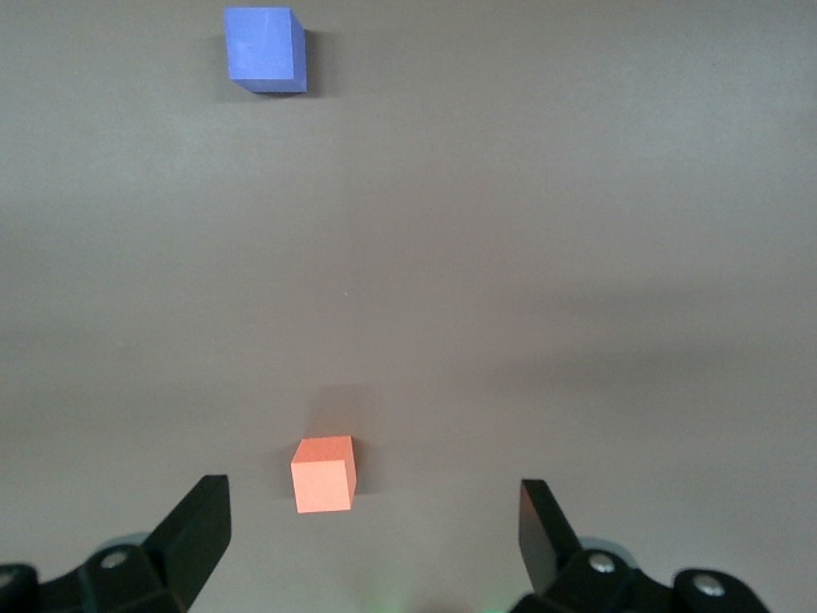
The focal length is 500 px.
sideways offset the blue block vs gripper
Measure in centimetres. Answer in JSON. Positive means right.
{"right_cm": -11.9}
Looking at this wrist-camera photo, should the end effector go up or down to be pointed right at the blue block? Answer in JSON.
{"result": "up"}
